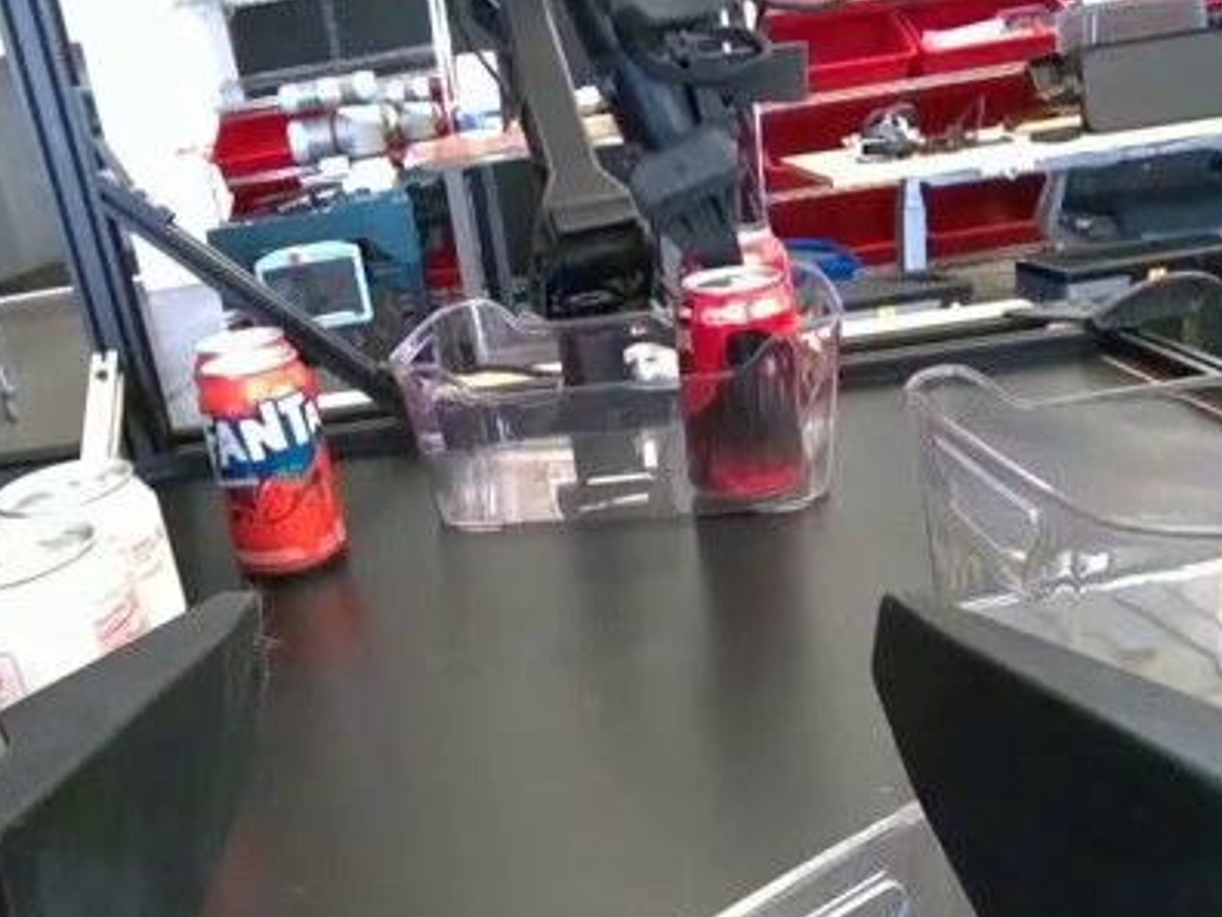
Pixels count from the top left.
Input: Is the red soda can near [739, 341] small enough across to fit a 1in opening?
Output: Nope.
